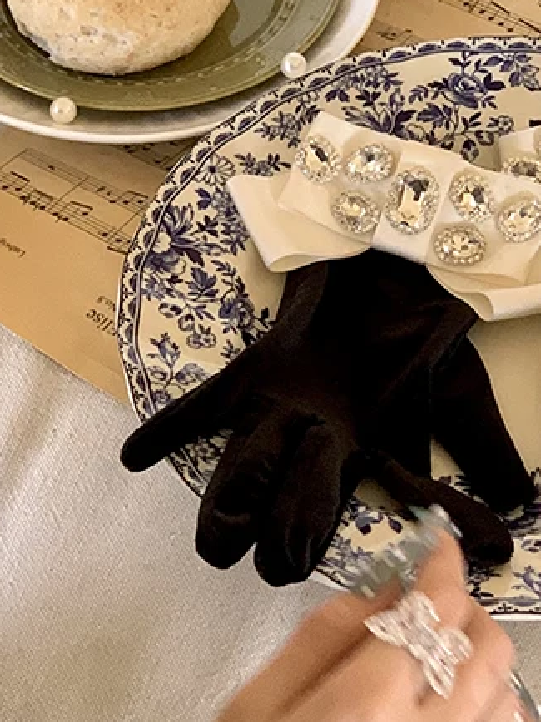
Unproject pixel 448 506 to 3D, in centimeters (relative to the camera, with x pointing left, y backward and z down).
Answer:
(-7, -55, 5)

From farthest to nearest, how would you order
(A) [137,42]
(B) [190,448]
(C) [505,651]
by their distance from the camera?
(A) [137,42] → (B) [190,448] → (C) [505,651]

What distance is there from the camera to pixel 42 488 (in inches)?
25.0

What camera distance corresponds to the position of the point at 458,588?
496 millimetres

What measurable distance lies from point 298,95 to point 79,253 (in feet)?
0.41

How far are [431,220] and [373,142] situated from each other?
0.04 m

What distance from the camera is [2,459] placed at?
64cm

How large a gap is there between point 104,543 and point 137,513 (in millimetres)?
18

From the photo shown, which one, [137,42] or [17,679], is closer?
[17,679]

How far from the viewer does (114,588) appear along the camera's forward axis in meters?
0.61

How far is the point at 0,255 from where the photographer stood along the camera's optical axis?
2.30 feet

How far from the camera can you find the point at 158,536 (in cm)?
62

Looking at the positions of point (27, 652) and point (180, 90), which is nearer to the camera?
point (27, 652)

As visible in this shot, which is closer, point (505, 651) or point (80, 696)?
point (505, 651)

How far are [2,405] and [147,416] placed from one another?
9 cm

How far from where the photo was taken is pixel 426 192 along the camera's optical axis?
632 mm

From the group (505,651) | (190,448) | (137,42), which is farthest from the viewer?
(137,42)

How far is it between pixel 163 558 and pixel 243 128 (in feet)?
0.64

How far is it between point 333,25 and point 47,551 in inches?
11.9

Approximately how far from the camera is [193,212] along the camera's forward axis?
25.4 inches

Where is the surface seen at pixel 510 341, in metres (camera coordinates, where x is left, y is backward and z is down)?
(-0.10, -0.63, -0.01)

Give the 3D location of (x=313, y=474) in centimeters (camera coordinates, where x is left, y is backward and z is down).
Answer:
(-2, -55, 4)

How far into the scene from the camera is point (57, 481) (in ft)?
2.09
